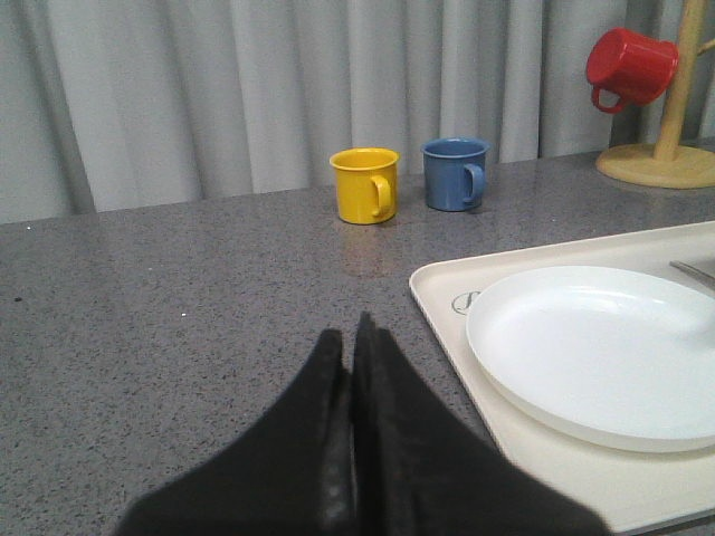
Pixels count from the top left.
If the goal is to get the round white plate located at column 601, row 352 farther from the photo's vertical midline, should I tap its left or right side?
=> Left
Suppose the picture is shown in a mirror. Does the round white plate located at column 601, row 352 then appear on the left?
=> Yes
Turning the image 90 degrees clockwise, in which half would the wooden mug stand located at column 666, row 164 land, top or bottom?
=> Bottom
